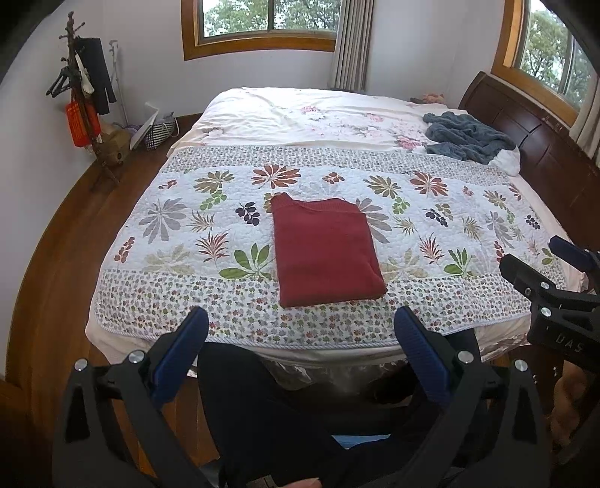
Question: Would someone who claims the basket at column 161, row 131 lies right of the image centre be mistaken?
Answer: yes

Question: Would panning the wrist camera slightly right bring the basket at column 161, row 131 nearer the image centre?
Answer: no

